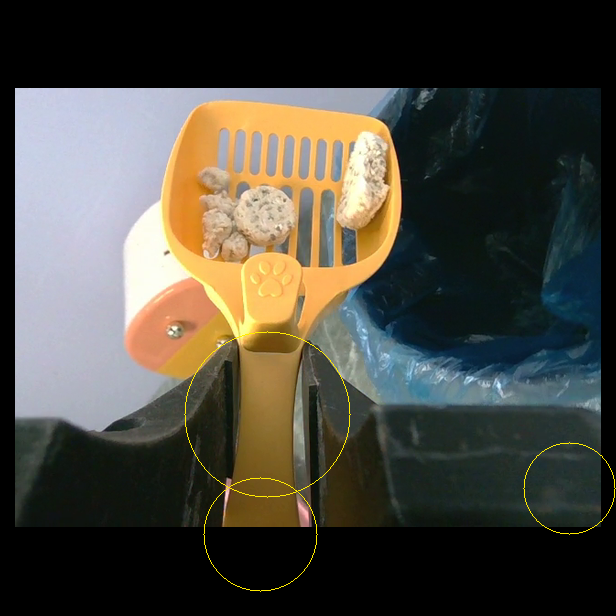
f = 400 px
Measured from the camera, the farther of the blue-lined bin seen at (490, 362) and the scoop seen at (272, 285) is the blue-lined bin.
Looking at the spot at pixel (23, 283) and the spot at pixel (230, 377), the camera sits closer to the spot at pixel (230, 377).
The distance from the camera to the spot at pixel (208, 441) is 9.0 cm.
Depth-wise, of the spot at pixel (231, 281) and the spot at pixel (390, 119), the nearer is the spot at pixel (231, 281).
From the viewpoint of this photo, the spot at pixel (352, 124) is 20.4 cm away.
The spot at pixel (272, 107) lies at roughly 20.1 cm from the camera.
